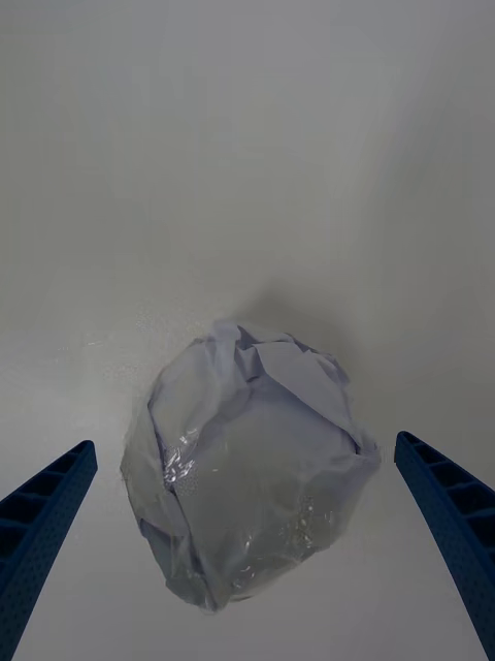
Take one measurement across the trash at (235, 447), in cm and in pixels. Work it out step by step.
Physical size ≈ 6.7 cm
Edges: (179, 355), (304, 560)
Size in pixels = √((304 - 179)² + (560 - 355)²) = 240 px
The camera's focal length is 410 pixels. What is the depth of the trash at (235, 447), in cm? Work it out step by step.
Depth = focal length × physical size / size in pixels = 410 × 6.7 / 240 = 11.4 cm
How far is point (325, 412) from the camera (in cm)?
11.5
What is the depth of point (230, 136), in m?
0.160
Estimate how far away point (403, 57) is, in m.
0.156
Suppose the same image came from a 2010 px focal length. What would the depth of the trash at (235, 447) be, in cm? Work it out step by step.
Depth = focal length × physical size / size in pixels = 2010 × 6.7 / 240 = 56.1 cm
